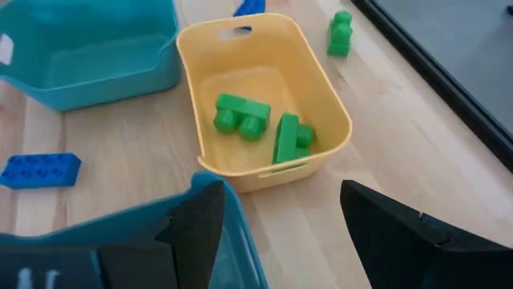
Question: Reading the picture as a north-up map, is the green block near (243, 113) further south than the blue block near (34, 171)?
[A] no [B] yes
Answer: A

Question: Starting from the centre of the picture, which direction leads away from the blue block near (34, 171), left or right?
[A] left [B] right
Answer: B

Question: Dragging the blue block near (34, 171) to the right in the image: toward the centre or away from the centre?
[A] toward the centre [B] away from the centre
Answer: A

